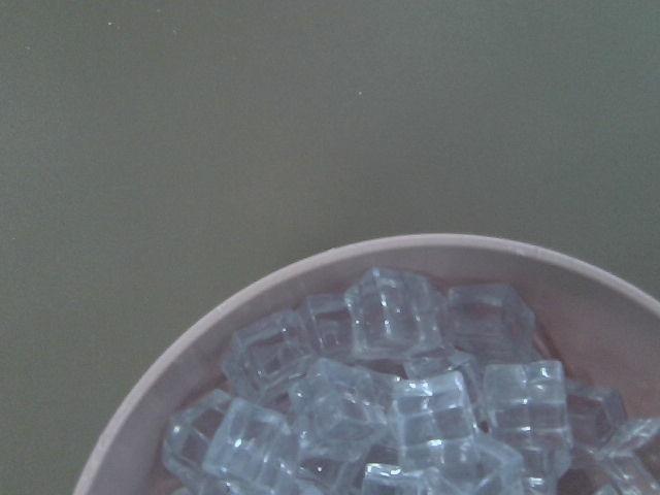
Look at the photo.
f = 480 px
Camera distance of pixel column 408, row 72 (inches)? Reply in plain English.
9.4 inches or so.
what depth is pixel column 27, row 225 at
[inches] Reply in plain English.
I'd estimate 9.0 inches.
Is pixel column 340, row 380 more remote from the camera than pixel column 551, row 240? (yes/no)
no
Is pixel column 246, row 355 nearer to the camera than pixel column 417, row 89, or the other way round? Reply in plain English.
pixel column 246, row 355
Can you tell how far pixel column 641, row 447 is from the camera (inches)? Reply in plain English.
6.0 inches from the camera.
